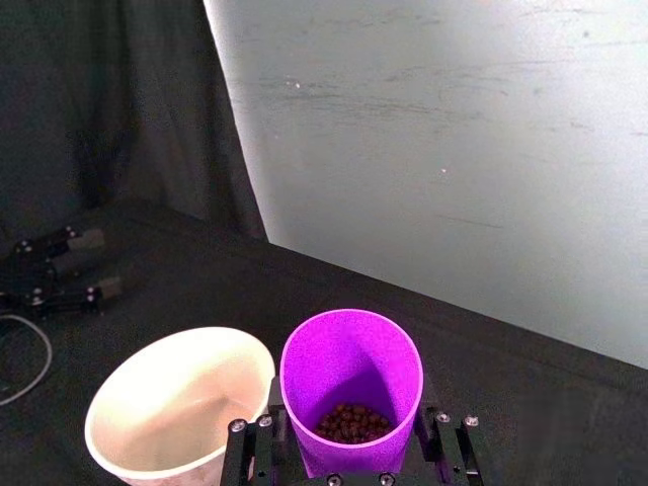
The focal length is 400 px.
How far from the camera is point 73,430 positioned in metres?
0.36

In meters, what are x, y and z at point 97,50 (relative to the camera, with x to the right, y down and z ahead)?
(-0.445, -0.383, 0.780)

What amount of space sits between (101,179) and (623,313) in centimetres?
102.7

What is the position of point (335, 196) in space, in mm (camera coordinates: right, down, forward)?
(28, -105, 897)

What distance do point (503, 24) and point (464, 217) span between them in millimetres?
311

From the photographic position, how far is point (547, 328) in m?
0.72

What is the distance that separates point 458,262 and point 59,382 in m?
0.66

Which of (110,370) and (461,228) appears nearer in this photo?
(110,370)

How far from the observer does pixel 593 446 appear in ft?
0.98

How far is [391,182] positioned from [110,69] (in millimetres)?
612

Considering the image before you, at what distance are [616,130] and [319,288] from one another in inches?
17.74

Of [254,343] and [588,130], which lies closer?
[254,343]

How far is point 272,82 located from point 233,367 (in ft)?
2.25

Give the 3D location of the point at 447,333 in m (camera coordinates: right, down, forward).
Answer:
(0.129, 0.093, 0.413)

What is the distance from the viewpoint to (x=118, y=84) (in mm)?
818

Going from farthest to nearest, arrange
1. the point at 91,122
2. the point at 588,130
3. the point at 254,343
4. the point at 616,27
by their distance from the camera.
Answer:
the point at 91,122, the point at 588,130, the point at 616,27, the point at 254,343

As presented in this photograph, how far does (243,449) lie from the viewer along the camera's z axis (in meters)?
0.13

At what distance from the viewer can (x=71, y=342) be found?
470mm

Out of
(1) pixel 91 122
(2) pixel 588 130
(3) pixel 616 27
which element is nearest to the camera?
(3) pixel 616 27

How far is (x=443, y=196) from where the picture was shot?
73.2 centimetres

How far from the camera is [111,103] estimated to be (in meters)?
0.83

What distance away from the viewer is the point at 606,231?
0.59 m

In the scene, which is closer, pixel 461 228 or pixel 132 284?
pixel 132 284
